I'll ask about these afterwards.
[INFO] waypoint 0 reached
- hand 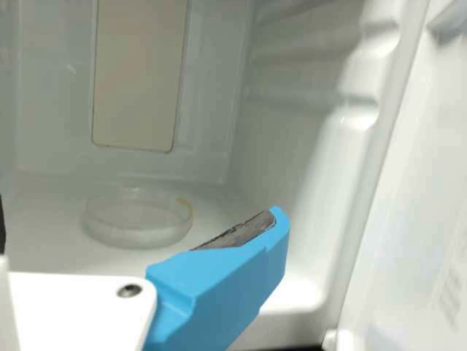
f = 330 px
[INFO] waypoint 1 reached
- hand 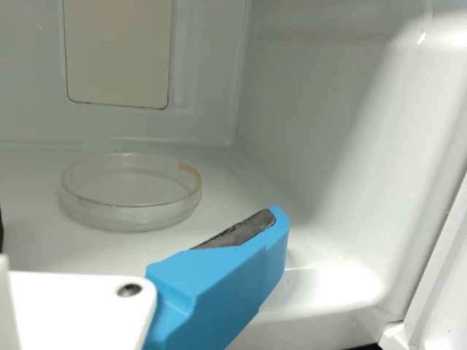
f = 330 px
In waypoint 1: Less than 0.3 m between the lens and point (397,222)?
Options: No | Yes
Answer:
Yes
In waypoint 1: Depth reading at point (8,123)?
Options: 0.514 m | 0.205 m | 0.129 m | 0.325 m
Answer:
0.325 m
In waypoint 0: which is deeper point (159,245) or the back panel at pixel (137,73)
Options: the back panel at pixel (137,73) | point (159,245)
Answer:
the back panel at pixel (137,73)
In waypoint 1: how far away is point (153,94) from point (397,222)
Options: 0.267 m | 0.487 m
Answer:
0.267 m
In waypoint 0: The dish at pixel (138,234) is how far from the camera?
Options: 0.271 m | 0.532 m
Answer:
0.271 m
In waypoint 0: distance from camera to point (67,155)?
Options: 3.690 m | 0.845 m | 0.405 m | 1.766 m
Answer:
0.405 m
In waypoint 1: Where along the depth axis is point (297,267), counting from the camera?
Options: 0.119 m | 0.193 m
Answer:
0.193 m
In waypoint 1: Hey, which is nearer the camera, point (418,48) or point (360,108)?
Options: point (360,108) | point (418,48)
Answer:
point (418,48)
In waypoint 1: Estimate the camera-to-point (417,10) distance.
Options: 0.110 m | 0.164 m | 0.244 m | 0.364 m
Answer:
0.164 m
